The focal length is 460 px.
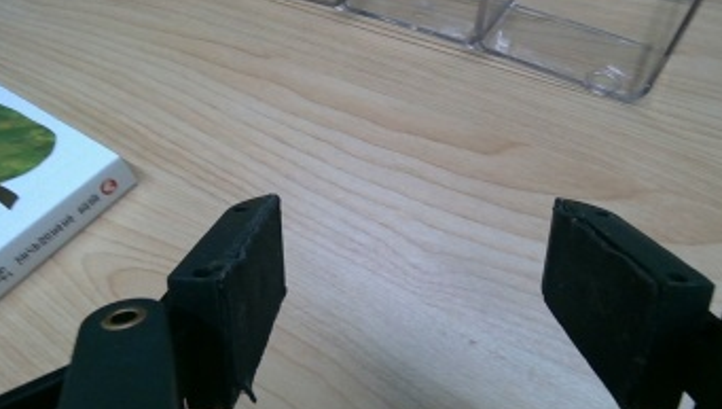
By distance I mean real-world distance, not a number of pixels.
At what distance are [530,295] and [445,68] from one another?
0.405ft

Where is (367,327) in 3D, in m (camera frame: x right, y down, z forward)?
(0.002, 0.040, 0.150)

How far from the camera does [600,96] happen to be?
20.8cm

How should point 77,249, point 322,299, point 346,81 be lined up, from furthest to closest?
point 346,81 > point 77,249 > point 322,299

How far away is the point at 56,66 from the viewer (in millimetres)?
250

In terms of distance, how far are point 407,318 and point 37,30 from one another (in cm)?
27.5

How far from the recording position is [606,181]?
17.8 cm

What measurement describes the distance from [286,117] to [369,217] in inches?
2.72

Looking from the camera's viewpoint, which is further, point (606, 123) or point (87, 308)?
point (606, 123)

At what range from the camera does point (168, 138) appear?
211mm

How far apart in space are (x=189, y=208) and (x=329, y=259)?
2.47 inches

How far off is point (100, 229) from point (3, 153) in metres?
0.05

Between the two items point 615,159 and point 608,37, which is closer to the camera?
point 615,159

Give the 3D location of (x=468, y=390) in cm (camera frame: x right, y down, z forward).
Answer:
(3.2, 5.6, 13.5)

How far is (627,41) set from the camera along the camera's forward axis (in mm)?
229

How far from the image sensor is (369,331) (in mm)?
149

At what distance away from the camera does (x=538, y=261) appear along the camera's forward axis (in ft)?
0.52

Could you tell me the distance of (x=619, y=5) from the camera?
25.0 centimetres

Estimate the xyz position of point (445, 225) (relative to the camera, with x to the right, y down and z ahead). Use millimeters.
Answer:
(32, 8, 171)

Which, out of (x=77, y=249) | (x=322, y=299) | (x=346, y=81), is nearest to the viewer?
(x=322, y=299)

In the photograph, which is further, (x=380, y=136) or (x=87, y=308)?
(x=380, y=136)

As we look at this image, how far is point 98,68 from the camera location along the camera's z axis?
24.7 cm

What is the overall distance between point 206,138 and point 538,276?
0.495ft
